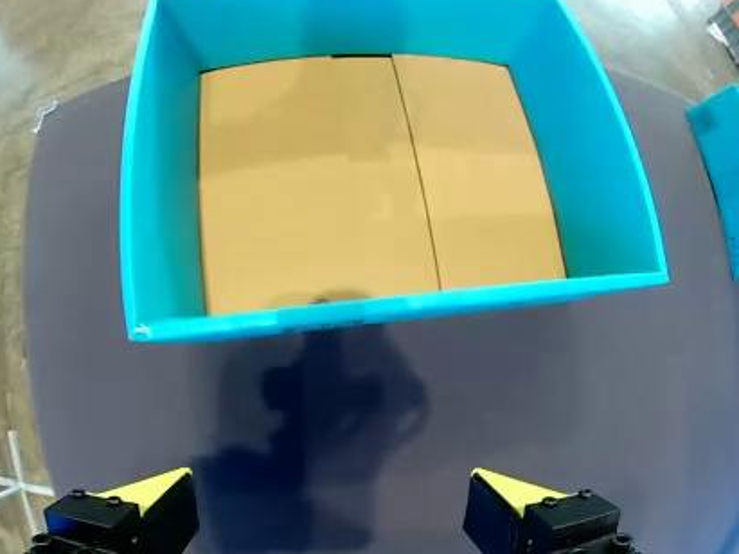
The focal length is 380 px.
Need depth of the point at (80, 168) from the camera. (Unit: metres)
About 0.328 m.
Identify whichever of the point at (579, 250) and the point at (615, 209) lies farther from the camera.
The point at (579, 250).
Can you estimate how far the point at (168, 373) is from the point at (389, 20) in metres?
About 0.407 m.
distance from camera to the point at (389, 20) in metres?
About 0.323 m.
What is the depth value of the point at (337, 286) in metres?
About 0.334 m.
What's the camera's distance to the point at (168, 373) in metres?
About 0.308 m.
